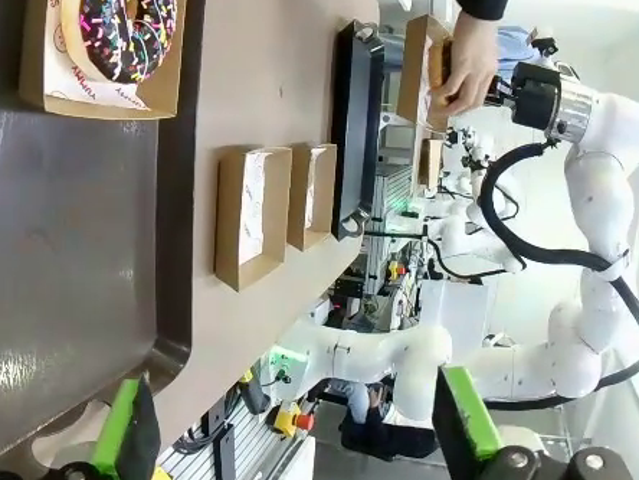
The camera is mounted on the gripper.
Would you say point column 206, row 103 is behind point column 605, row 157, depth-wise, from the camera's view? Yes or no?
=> no
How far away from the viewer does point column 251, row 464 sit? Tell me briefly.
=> Roughly 114.0 cm from the viewpoint.
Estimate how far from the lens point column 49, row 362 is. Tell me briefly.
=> About 30.9 cm.
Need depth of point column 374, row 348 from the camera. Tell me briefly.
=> About 112.4 cm.
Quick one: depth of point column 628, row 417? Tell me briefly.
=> Close to 318.4 cm.
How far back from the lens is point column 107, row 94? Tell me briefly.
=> Somewhere near 32.0 cm.
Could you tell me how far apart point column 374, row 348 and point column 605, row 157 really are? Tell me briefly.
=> Looks like 64.9 cm.
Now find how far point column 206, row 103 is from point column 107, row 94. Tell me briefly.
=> Estimated: 15.7 cm.
